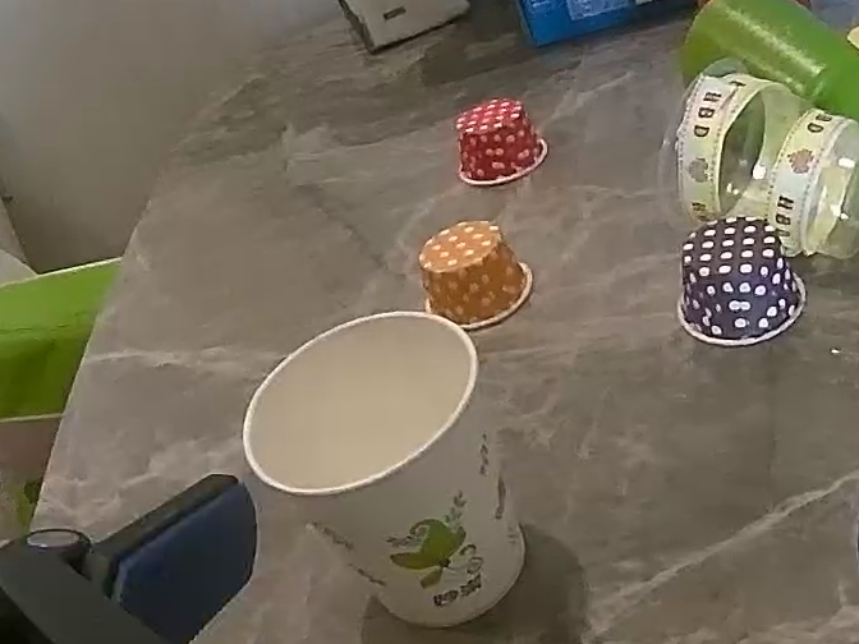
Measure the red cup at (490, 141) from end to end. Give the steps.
Physical size ≈ 4.4 cm
Edge pixels: (458, 144), (541, 138)
Size in the image = √((541 − 458)² + (144 − 138)²) = 83 px
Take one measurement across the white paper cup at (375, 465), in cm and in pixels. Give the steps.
Physical size ≈ 9.5 cm
Edge pixels: (340, 325), (416, 624)
Size in the image = √((416 − 340)² + (624 − 325)²) = 309 px
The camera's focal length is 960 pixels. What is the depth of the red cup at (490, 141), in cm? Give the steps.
Distance from the camera = focal length × physical size / size in the image = 960 × 4.4 / 83 = 50.9 cm
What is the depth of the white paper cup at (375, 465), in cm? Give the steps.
Distance from the camera = focal length × physical size / size in the image = 960 × 9.5 / 309 = 29.5 cm
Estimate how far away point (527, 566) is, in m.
0.29
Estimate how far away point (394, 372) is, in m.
0.29
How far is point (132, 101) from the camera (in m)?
0.87
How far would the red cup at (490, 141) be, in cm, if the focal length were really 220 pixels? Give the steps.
Distance from the camera = focal length × physical size / size in the image = 220 × 4.4 / 83 = 11.7 cm
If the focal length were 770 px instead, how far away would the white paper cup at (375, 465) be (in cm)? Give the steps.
Distance from the camera = focal length × physical size / size in the image = 770 × 9.5 / 309 = 23.7 cm
